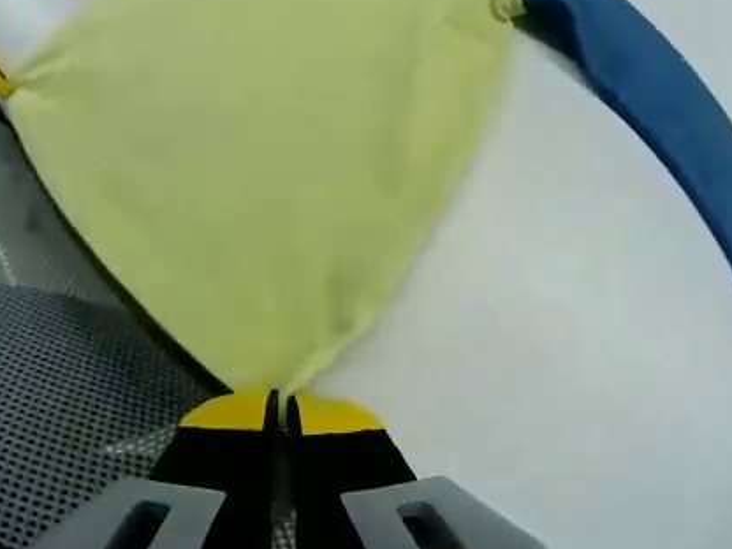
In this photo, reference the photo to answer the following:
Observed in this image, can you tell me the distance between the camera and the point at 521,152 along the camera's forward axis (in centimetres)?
14.6

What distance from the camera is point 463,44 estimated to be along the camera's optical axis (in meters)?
0.161

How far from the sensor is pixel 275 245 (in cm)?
14.3

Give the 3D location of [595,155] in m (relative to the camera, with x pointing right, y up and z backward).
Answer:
(0.110, 0.049, -0.144)

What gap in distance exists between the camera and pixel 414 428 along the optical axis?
121 millimetres

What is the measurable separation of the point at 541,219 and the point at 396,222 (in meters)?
0.060

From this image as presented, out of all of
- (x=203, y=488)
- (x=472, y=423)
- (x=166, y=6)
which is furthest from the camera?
(x=166, y=6)

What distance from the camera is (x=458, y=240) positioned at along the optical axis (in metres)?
0.138

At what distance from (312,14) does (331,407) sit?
0.663 ft

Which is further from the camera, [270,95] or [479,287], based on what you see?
[270,95]

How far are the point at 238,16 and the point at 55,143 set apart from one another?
0.149 m

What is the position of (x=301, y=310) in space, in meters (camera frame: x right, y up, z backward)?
(-0.023, -0.013, -0.136)

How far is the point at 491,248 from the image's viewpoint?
0.136 metres

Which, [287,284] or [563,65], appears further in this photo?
[563,65]

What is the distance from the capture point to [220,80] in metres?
0.168

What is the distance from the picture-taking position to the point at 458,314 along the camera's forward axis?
0.131 metres

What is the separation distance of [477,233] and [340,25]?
135 millimetres

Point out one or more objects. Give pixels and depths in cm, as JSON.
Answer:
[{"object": "white table", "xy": [555, 333], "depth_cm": 12.6}]
